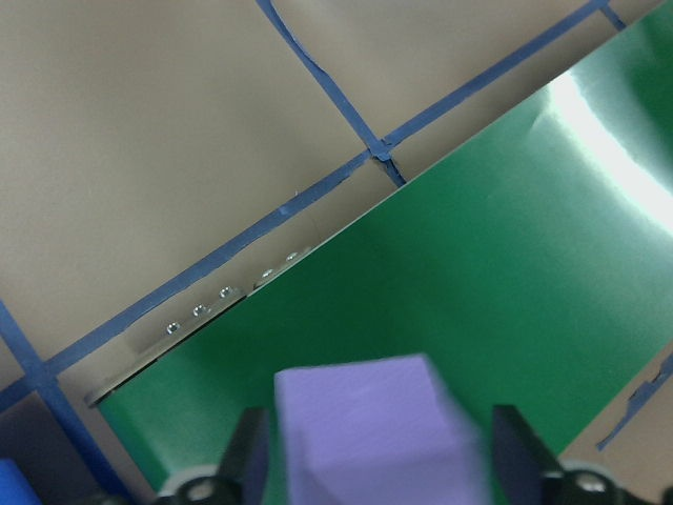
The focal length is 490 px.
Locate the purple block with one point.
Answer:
[368, 442]

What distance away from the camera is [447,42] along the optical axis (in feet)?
1.177

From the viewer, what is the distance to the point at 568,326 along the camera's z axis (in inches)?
9.77

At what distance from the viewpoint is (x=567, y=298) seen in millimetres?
252

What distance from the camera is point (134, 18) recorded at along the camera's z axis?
32.3 centimetres

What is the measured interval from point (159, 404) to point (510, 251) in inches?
7.27

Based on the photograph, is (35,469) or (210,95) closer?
(35,469)

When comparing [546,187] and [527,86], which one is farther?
[527,86]

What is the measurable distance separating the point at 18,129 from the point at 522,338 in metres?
0.314

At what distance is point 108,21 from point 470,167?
0.253 m

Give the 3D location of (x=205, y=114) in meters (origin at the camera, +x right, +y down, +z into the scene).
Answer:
(-0.088, -0.090, 0.316)

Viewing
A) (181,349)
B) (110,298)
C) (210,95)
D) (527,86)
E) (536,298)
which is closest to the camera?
(181,349)

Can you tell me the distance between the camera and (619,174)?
0.910 ft

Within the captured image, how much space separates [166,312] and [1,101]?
0.166 m

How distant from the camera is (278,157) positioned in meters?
0.317

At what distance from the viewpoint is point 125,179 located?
0.298 meters

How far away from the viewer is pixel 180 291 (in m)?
0.289

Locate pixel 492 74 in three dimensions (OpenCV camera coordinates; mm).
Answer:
(113, -132, 360)
